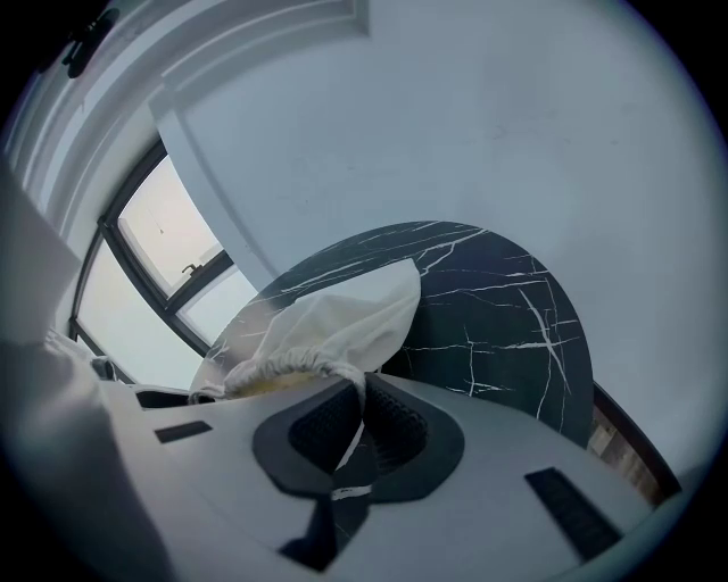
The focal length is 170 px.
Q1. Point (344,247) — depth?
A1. 57.1 centimeters.

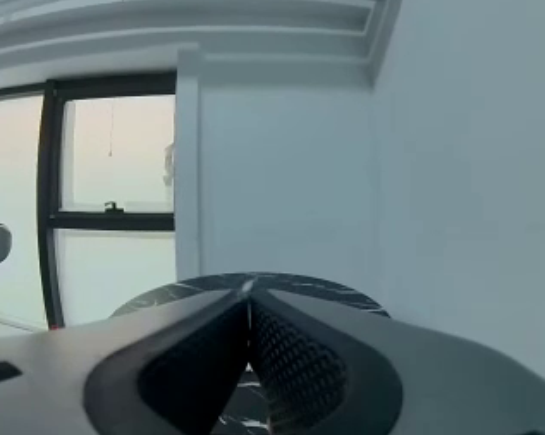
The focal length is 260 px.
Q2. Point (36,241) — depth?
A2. 128.2 centimeters.

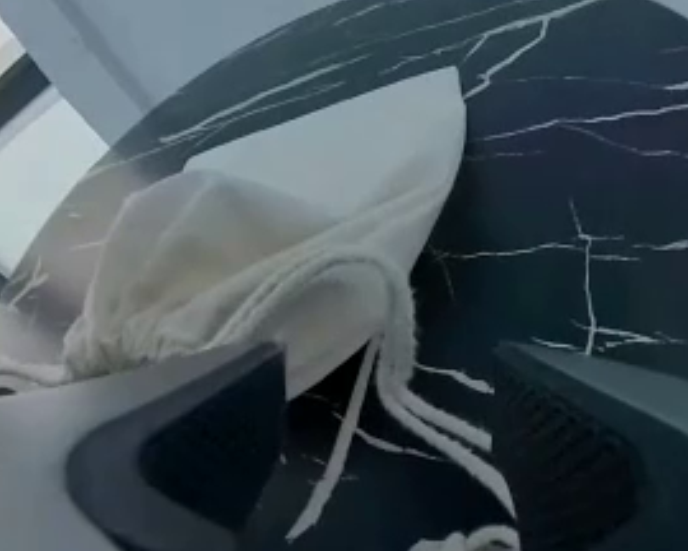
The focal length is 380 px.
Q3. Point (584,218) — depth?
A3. 16.0 centimeters.

